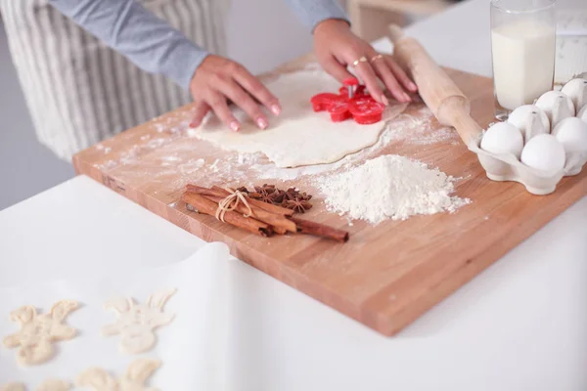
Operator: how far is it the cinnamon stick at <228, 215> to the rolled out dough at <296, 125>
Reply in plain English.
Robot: I get 25.1 cm.
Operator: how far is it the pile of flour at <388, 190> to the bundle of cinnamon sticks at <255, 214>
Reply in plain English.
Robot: I get 14.1 cm.
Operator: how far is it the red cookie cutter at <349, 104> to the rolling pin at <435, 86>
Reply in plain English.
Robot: I get 11.7 cm.
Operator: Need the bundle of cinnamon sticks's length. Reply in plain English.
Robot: 17.9 cm end to end.
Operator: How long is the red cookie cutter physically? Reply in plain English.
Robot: It measures roughly 9.5 cm.
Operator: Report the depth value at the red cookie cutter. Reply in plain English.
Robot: Estimated at 129.5 cm.
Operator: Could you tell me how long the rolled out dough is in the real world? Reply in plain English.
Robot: Probably 26.3 cm.
